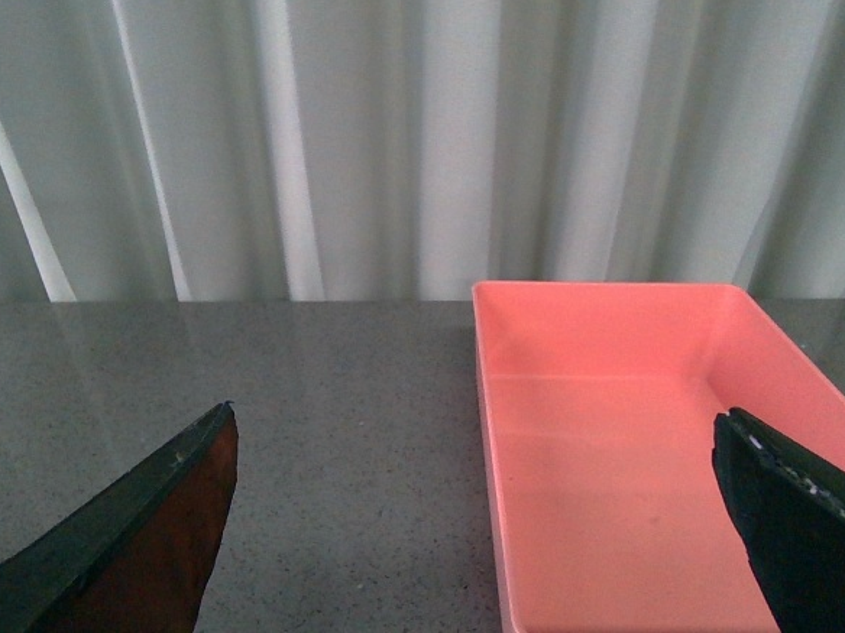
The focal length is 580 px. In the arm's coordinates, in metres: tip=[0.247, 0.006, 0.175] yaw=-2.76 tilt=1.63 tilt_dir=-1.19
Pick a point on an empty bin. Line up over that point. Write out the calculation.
Empty bin: at (634, 445)
Where the gripper would land: below the picture
Offset right in the picture ≈ 0.172 m
Offset up in the picture ≈ 0.304 m
Picture right, in the arm's axes = (cos(yaw), sin(yaw)) = (cos(-2.76), sin(-2.76)) = (-0.928, -0.372)
Picture up, in the arm's axes = (-sin(yaw), cos(yaw)) = (0.372, -0.928)
Move = offset right × picture right + offset up × picture up = 0.172 × (-0.928, -0.372) + 0.304 × (0.372, -0.928) = (-0.047, -0.346) m
Goal = tip + move = (0.247, 0.006) + (-0.047, -0.346) = (0.200, -0.340) m
Length of the move = √((-0.047)² + (-0.346)²) = 0.349 m
Already lined up (within 0.02 m)? 0.349 ≥ 0.02, so no
